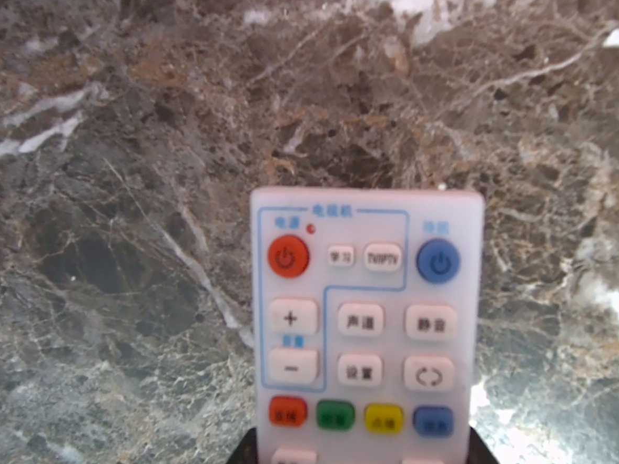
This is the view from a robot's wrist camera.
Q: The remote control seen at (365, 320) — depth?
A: approx. 7.3 cm
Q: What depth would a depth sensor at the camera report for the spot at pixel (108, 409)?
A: approx. 14.7 cm
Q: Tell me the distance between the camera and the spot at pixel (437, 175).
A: approx. 11.6 cm
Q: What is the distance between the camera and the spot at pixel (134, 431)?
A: approx. 14.5 cm
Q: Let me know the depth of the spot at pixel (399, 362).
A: approx. 7.2 cm
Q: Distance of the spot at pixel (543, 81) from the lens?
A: approx. 10.8 cm
